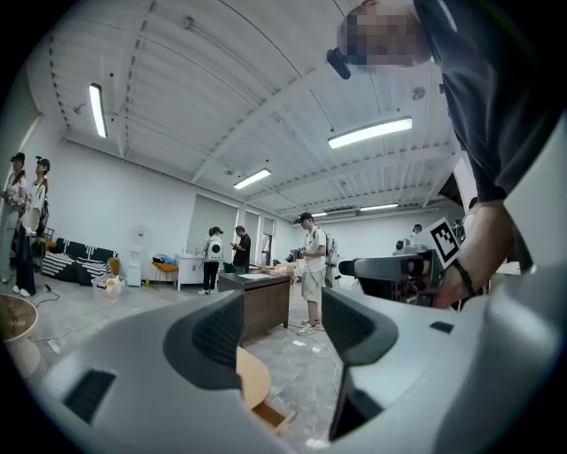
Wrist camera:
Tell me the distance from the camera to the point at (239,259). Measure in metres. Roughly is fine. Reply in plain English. About 2.5 meters.
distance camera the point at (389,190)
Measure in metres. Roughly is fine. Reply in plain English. 3.2 meters from the camera.
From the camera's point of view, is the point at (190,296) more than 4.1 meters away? No
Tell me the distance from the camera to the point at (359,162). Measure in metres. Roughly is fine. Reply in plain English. Depth: 2.3 meters.
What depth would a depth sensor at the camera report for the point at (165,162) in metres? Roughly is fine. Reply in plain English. Close to 2.4 meters.
